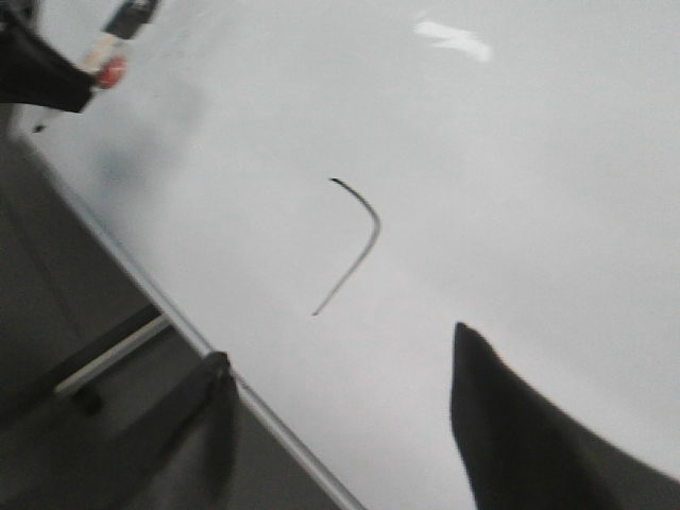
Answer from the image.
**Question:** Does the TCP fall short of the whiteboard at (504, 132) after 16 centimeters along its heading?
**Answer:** Yes

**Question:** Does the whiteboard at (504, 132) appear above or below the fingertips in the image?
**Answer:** Above

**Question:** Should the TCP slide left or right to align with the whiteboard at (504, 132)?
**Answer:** Right

